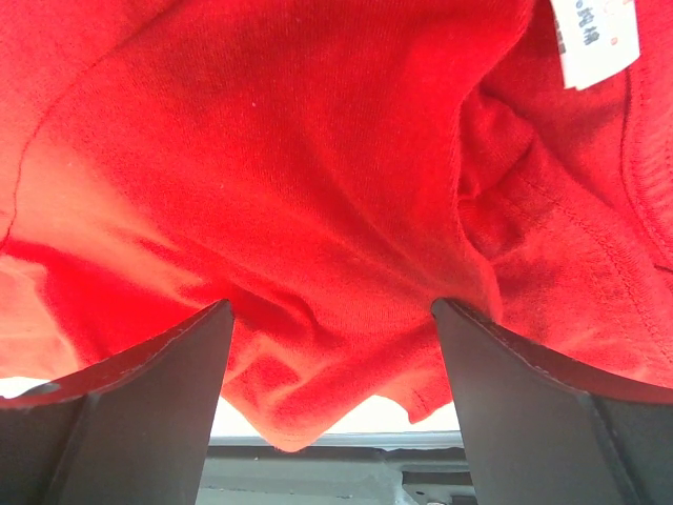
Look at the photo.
What's the camera's distance to the white label at pixel (594, 37)? (Unit: inches) Reply in plain English.
Answer:
Approximately 2.5 in.
How far is point (478, 73) from me, looking through this camera? (Unit: inches) Reply in plain English.
Answer:
The depth is 3.5 in.
Out of point (506, 395) and point (266, 267), which one is the farther away? Reply in plain English.
Answer:
Point (266, 267) is further away.
What distance separates point (430, 195) from the camera? (Unit: inches) Reply in plain English.
Answer:
4.3 in, roughly.
How far from the camera would you say point (162, 315) is? (Unit: inches) Reply in plain English.
Answer:
Point (162, 315) sits about 6.4 in away.
